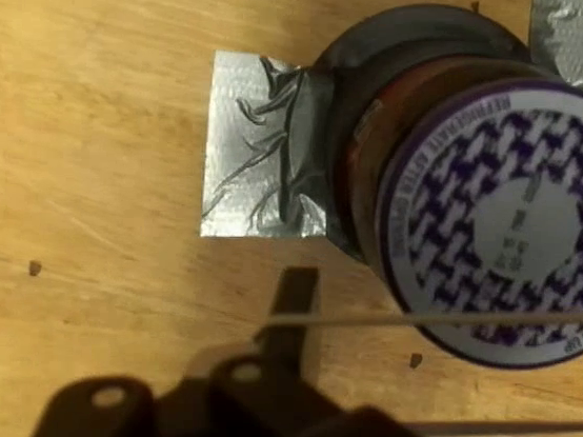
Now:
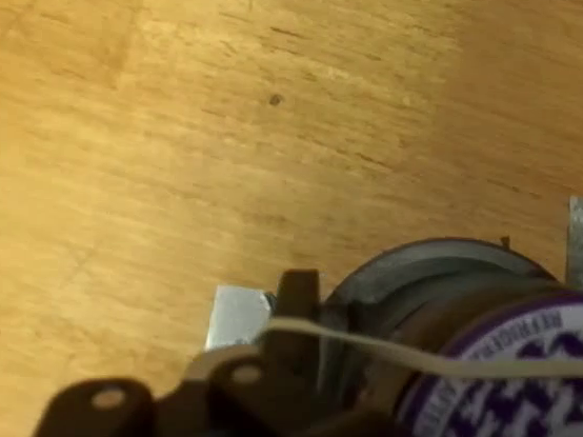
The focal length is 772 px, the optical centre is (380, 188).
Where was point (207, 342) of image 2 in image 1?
[211, 104]
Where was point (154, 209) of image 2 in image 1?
out of view
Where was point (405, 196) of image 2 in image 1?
out of view
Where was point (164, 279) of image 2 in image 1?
[168, 47]
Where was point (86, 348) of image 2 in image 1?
[105, 108]
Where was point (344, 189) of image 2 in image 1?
out of view
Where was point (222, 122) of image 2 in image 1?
out of view
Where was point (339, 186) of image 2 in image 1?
out of view
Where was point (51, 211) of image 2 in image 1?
out of view
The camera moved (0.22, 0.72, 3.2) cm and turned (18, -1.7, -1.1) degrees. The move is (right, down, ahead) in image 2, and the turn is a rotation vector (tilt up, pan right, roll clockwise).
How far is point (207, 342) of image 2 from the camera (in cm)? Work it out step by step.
Same point in image 1: (211, 104)
Lens distortion: small
Without the rotation = (211, 104) rotated by (-18, 1.7, 1.1) degrees = (232, 346)
Parallax in x = 232 - 207 = 25 px
Pixels from centre = 232 - 380 = -148 px
Depth = (focal length * move right - pixels from centre * move ahead) / parallax = (772 * 0.22 - (-148) * 3.2) / 25 = (169.84 - (-473.6)) / 25 = 643.44 / 25 = 25.7 cm
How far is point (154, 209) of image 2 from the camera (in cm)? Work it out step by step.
Same point in image 1: out of view, so can't triangulate
Depth by eye ≈ 25.5 cm
